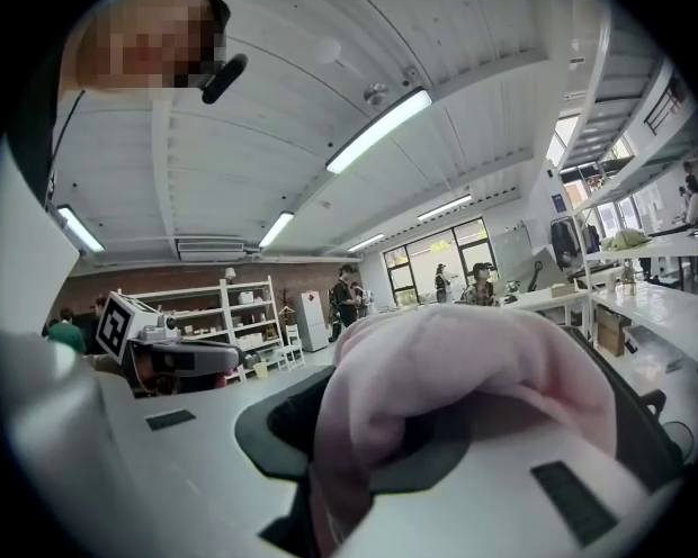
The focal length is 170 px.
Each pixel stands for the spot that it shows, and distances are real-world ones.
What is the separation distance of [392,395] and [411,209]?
405.7 centimetres

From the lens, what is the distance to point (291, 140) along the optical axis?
5.256 feet

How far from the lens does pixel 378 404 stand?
2.59 inches

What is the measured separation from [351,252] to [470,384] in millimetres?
5693

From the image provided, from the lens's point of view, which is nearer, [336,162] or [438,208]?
[336,162]

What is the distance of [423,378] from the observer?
65 millimetres

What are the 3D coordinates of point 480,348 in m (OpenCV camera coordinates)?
(0.061, 0.032, 0.064)

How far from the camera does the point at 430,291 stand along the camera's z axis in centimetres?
486.5

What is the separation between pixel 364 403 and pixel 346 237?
16.161 feet

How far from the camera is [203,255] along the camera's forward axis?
122.48 inches

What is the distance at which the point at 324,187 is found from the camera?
7.501 ft

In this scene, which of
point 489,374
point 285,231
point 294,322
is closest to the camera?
point 489,374

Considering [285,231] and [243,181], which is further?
[285,231]

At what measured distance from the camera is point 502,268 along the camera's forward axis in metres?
3.32

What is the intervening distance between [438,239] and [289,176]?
4288 millimetres

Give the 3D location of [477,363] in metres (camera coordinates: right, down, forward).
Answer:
(0.059, 0.039, 0.061)

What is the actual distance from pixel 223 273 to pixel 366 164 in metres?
4.03

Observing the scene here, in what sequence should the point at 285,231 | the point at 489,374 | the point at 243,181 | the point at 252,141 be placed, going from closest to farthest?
the point at 489,374, the point at 252,141, the point at 243,181, the point at 285,231

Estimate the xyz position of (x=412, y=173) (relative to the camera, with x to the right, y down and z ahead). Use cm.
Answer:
(110.1, -186.3, 261.4)

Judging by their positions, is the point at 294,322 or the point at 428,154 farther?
the point at 294,322

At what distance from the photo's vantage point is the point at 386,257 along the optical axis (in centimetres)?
541.3

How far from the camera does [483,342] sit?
0.06m

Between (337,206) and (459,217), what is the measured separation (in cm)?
353.8
